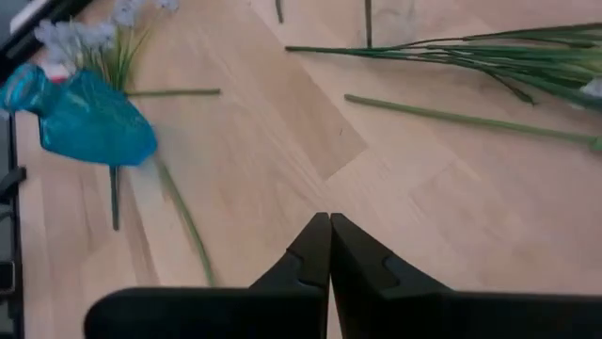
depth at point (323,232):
8.6 centimetres
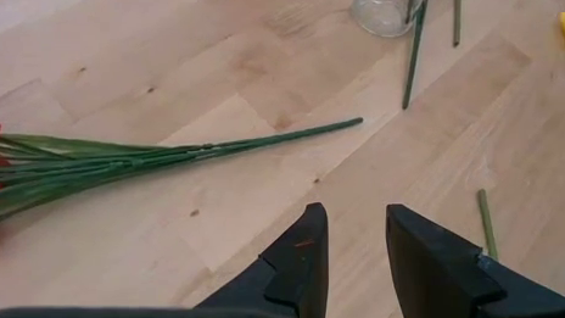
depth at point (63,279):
23.7 centimetres
